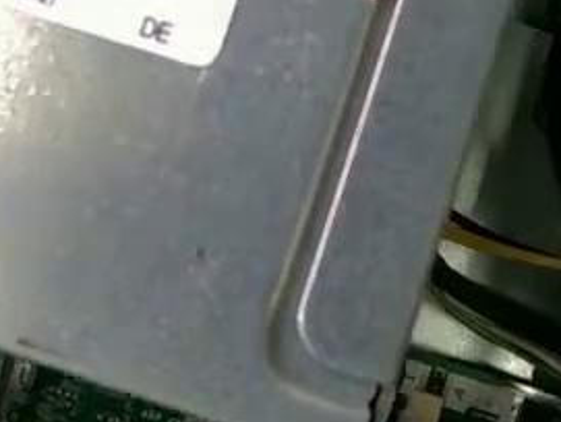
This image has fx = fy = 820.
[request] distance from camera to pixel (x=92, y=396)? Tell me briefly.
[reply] Along the camera's viewing axis, pixel (x=92, y=396) is 19.2cm out.
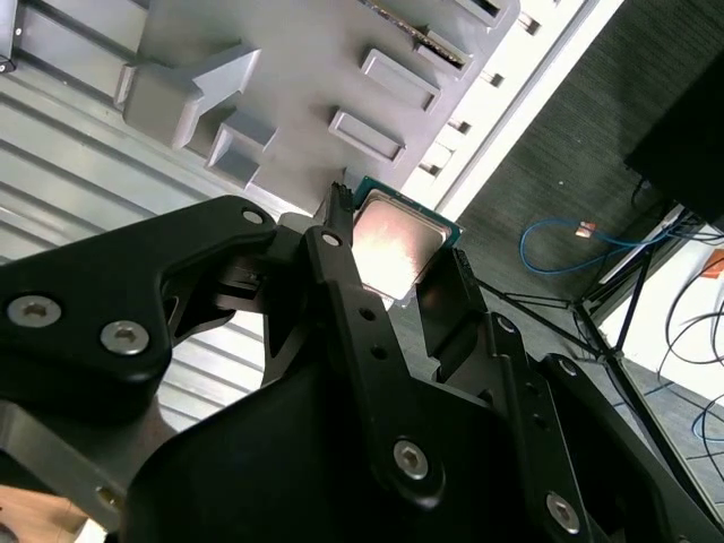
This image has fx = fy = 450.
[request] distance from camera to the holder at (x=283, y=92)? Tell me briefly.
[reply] Along the camera's viewing axis, the holder at (x=283, y=92) is 32.7cm out.
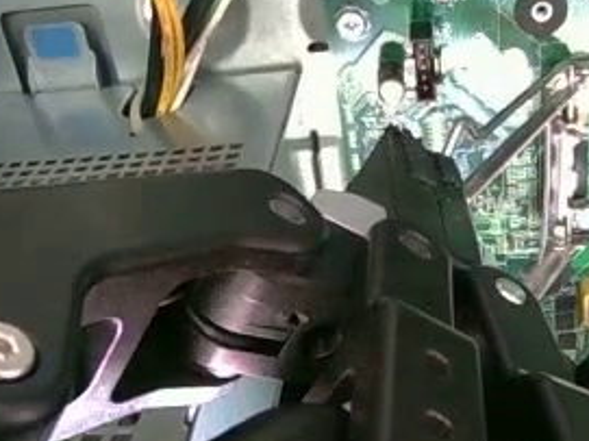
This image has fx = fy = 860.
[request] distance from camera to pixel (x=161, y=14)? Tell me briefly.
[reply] Along the camera's viewing axis, pixel (x=161, y=14) is 17.7cm out.
